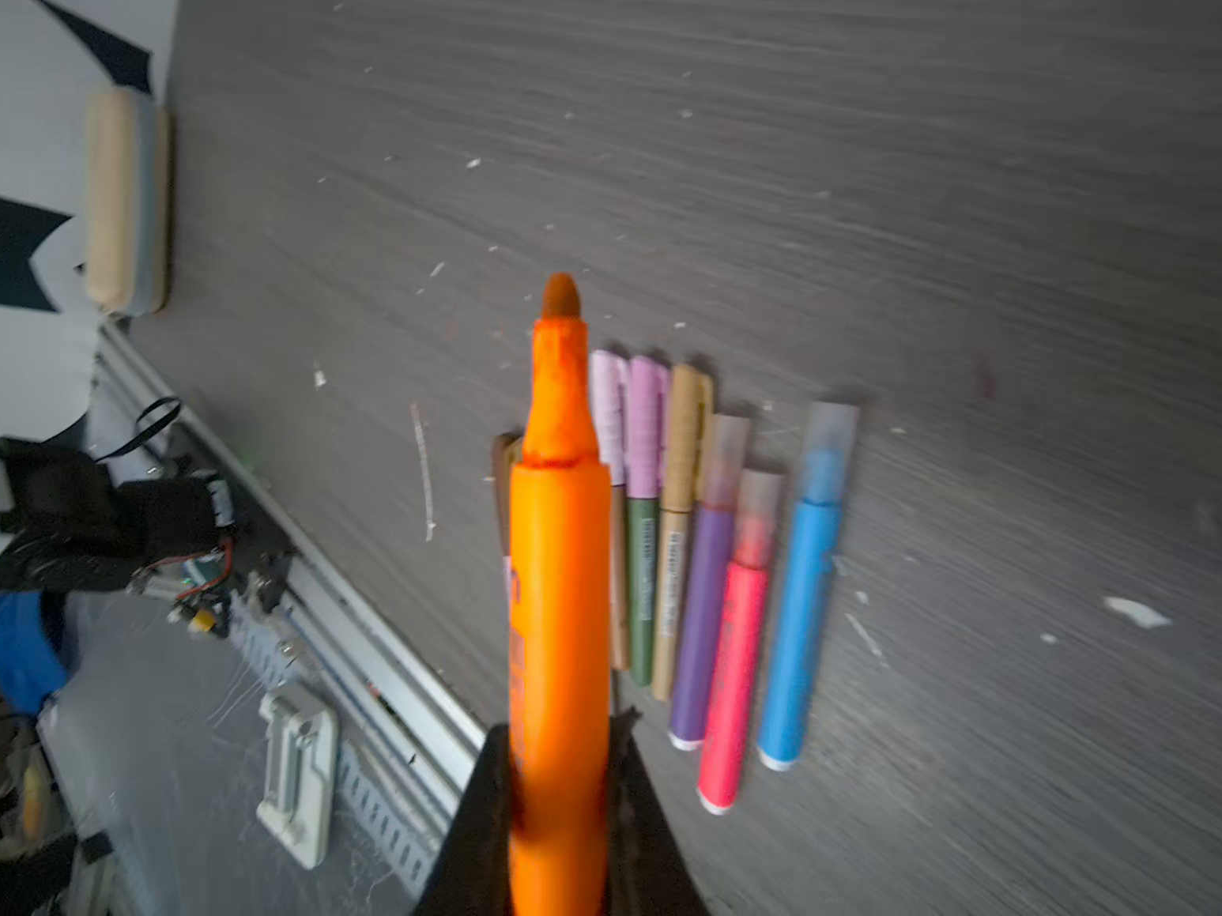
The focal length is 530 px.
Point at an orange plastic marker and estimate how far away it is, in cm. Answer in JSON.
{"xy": [562, 483], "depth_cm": 7.0}
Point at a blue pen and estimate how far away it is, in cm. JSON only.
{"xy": [831, 420], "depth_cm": 19.8}
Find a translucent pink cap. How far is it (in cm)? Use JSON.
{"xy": [757, 486], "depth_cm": 20.5}
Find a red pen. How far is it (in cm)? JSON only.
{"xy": [746, 591], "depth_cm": 20.7}
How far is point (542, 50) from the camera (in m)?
0.265
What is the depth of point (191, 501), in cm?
40.7
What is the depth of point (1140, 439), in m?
0.156
